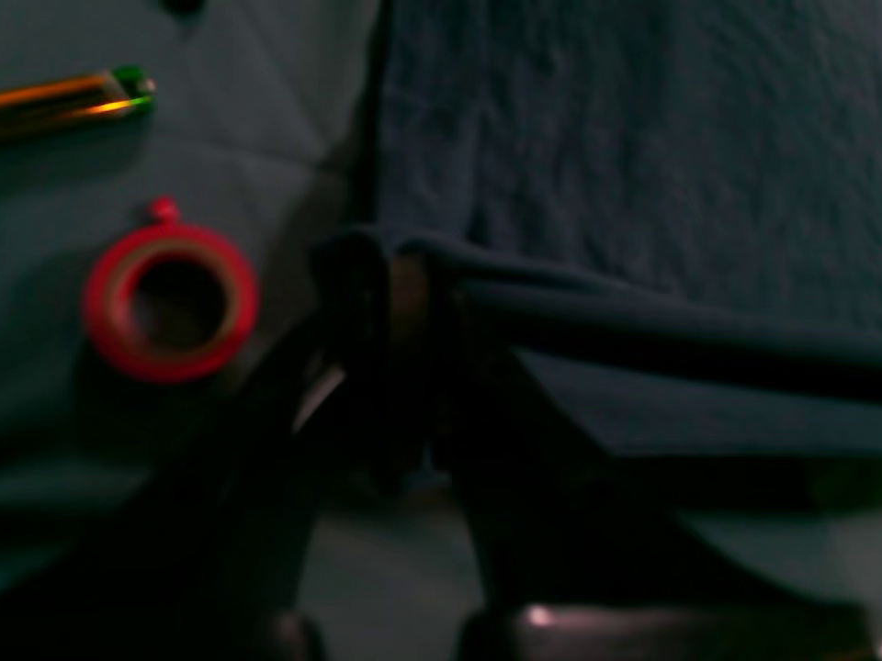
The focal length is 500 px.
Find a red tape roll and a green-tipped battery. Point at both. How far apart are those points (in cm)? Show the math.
Red tape roll: pixel (170, 241), depth ≈ 14.9 cm
Green-tipped battery: pixel (11, 116), depth ≈ 15.0 cm
Difference in the image plane ≈ 6.3 cm
Depth difference = 15.0 - 14.9 = 0.1 cm
Total distance = √(difference in the image plane² + depth difference²) = √(6.3² + 0.1²) = 6.3 cm
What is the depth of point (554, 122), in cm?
19.8
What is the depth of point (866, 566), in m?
0.208
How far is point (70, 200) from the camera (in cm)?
15.8
